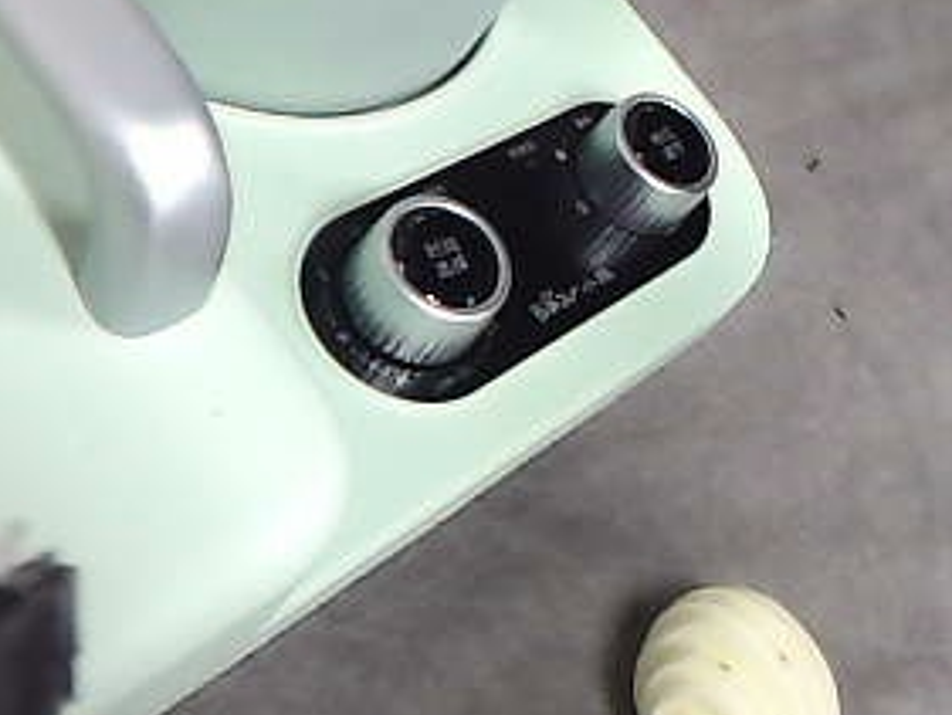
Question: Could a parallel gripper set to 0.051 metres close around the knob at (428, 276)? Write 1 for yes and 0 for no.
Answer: 1

